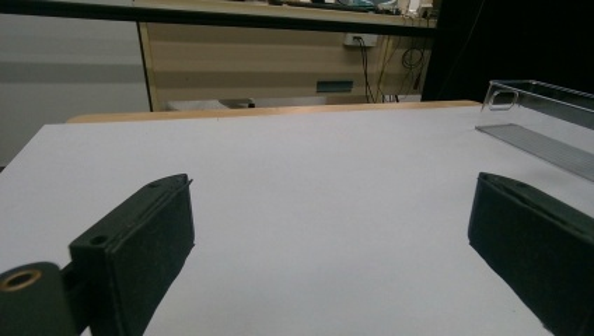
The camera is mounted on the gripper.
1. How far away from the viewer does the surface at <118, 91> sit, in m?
About 1.274 metres.
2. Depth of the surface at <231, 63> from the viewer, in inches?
About 55.2 inches.
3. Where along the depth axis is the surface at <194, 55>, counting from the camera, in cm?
About 133.3 centimetres.
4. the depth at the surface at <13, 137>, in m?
About 1.224 metres.
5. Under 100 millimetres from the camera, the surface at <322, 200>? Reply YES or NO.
NO.
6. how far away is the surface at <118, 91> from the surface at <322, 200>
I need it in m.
About 1.319 metres.
